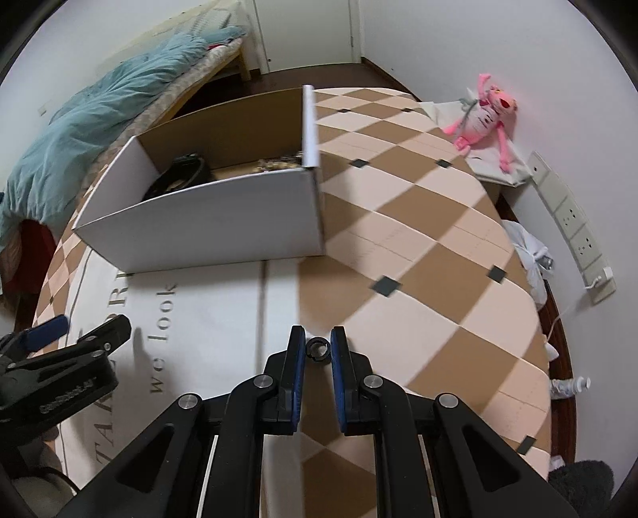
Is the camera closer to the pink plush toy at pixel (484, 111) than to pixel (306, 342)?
No

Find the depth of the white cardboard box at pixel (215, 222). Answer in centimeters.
12.3

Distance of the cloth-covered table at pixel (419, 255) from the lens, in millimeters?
151

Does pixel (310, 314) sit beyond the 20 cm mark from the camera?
No

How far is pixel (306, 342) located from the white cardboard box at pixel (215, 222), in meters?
0.082

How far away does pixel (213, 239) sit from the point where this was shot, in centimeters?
13.6

